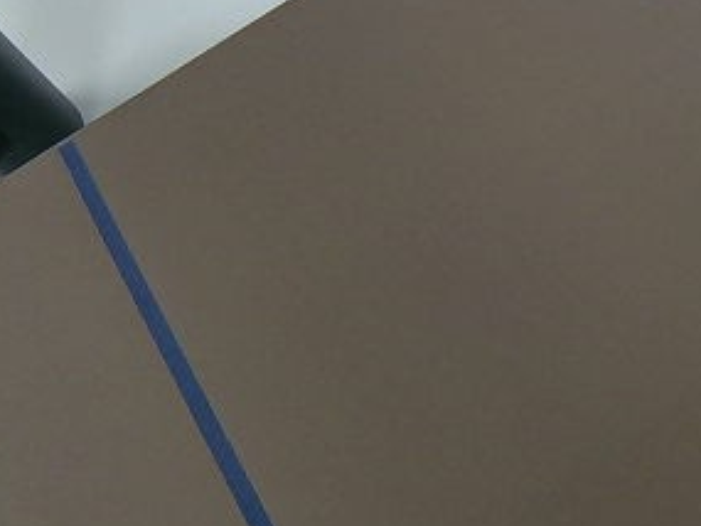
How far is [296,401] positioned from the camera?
1.839 ft

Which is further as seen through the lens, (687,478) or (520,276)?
(520,276)

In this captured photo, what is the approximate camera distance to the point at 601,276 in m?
0.540

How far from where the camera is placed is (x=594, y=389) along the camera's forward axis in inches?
20.46

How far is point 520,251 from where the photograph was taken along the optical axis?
1.829ft

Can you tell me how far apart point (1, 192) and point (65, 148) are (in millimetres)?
42

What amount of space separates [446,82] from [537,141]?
0.063 m

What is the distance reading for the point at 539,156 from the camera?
1.887ft

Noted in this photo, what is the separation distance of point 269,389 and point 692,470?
0.676 feet

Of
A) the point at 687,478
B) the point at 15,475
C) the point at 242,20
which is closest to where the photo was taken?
the point at 687,478

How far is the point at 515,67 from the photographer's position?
1.967 feet

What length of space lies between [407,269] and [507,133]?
0.089 m

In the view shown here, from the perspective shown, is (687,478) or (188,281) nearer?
(687,478)

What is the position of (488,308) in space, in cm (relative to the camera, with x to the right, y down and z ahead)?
(6.7, 2.2, 55.1)

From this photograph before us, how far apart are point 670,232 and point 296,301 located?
189mm

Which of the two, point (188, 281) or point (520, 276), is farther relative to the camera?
point (188, 281)

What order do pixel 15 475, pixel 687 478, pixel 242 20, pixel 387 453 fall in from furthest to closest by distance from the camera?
pixel 242 20 → pixel 15 475 → pixel 387 453 → pixel 687 478

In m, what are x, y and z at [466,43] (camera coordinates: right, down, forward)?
(0.062, -0.119, 0.615)

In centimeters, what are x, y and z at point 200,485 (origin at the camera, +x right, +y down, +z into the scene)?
(-7.1, 10.6, 55.8)

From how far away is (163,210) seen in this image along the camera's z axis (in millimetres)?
626

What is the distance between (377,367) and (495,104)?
0.153 metres

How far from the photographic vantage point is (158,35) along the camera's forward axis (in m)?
0.809

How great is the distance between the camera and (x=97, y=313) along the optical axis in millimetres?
612
